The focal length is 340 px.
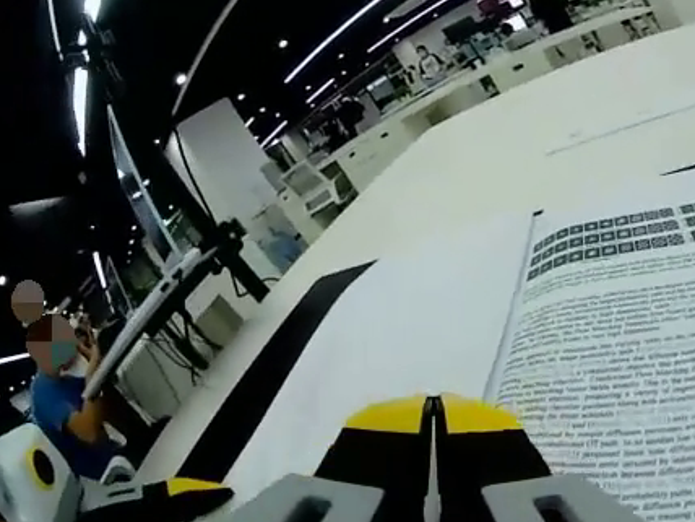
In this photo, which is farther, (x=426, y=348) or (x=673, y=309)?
(x=426, y=348)

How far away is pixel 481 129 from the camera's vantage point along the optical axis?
22.15 inches

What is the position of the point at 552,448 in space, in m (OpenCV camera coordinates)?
(0.065, 0.065, 0.088)

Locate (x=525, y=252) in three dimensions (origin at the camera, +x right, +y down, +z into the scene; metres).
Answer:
(0.105, -0.004, 0.185)

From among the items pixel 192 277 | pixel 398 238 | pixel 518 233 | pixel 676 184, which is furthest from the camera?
pixel 192 277

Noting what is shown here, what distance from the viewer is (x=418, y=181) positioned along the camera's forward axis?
531mm

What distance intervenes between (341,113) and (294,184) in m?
2.047

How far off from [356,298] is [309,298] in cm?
11.2

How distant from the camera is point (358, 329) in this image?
261mm

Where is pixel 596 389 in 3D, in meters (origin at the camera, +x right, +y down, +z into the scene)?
(0.085, 0.048, 0.091)

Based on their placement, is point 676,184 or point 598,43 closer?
point 676,184

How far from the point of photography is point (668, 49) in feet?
1.009

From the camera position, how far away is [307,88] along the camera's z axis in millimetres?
5720

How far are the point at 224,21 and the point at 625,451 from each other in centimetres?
391.0

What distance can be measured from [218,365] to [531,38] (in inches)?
166.96

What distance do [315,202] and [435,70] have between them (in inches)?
142.56

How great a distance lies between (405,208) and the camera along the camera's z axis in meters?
0.448

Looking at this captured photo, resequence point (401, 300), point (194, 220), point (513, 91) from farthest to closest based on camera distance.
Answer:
1. point (513, 91)
2. point (194, 220)
3. point (401, 300)

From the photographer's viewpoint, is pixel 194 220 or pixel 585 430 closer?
pixel 585 430

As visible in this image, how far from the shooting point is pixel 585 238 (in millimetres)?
153

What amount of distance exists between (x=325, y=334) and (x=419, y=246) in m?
0.117

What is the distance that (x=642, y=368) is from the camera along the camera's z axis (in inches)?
3.21

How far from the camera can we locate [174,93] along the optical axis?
11.834 ft
